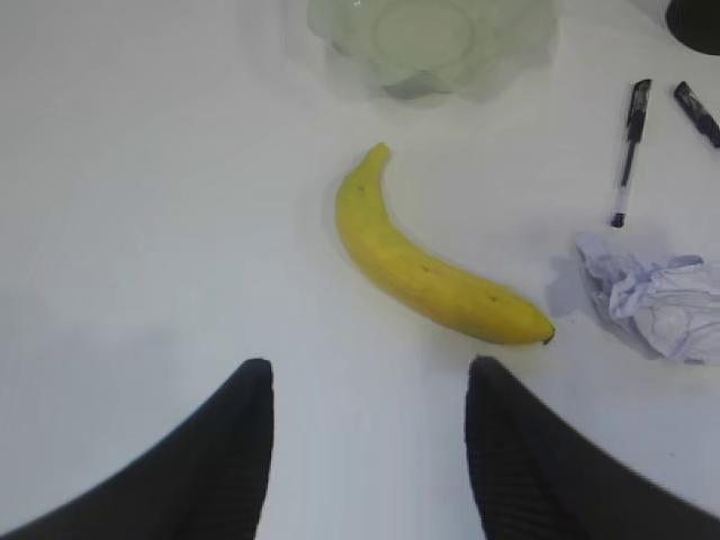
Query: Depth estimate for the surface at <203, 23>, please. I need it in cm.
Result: approx. 51.8 centimetres
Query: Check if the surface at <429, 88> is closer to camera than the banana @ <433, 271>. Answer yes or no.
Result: no
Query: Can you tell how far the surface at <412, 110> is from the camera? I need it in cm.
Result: approx. 47.8 centimetres
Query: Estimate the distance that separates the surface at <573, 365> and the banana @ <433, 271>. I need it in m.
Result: approx. 0.119 metres
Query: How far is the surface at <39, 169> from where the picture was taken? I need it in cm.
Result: approx. 45.0 centimetres
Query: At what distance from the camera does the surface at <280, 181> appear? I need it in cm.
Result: approx. 44.8 centimetres
